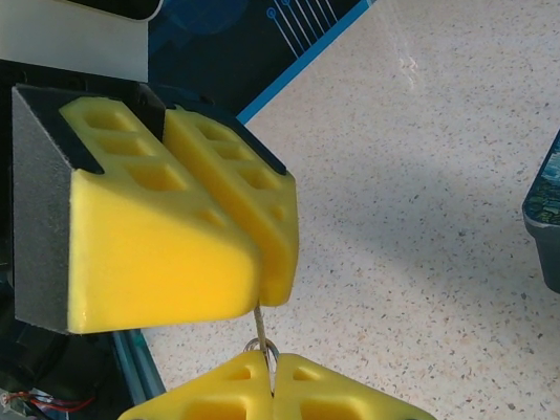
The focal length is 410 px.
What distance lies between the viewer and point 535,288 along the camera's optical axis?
27.5 cm

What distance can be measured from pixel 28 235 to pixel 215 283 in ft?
0.153

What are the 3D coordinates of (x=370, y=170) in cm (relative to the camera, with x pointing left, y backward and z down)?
(-9.8, -44.9, -4.3)

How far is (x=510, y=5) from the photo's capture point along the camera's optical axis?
520 millimetres

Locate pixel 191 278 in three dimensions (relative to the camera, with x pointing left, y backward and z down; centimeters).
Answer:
(1.7, -7.9, 1.3)

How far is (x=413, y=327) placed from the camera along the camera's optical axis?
0.301m

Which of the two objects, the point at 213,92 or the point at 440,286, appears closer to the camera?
the point at 440,286

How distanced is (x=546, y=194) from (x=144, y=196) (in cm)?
23.5

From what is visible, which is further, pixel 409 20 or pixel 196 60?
pixel 196 60

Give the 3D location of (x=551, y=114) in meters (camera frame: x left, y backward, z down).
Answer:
(-0.239, -0.369, -0.084)

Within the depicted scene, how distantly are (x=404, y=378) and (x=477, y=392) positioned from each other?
47mm

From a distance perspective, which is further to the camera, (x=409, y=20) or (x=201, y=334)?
(x=409, y=20)

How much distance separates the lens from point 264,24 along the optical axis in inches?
29.76

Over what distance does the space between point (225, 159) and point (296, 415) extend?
6.6 cm

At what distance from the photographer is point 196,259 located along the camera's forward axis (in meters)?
0.078

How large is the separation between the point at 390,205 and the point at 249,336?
18.3 centimetres

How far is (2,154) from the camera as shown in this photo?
11.0 centimetres

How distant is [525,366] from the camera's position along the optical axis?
9.74 inches

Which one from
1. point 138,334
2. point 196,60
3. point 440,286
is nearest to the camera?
point 440,286

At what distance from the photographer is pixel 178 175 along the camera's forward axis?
8.9cm

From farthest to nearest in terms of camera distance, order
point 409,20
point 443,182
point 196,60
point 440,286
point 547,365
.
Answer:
point 196,60 → point 409,20 → point 443,182 → point 440,286 → point 547,365

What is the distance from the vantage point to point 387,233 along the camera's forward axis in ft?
1.234

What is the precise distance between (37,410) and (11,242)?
417 millimetres
